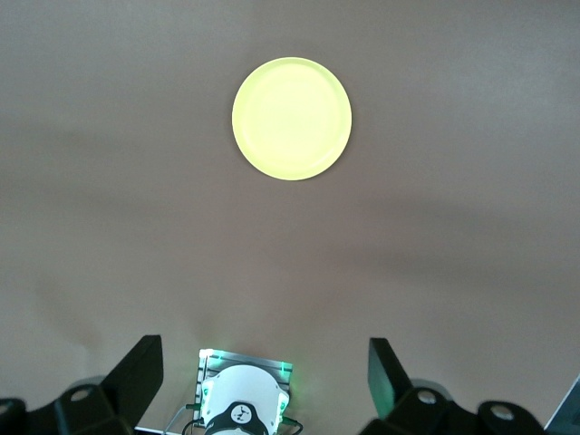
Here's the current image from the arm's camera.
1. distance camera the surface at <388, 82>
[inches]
21.0 inches.
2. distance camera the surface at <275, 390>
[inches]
28.4 inches.
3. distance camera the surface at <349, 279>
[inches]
25.5 inches.
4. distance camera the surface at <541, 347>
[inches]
26.7 inches.
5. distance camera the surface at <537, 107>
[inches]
21.0 inches.
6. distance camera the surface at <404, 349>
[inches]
27.3 inches.
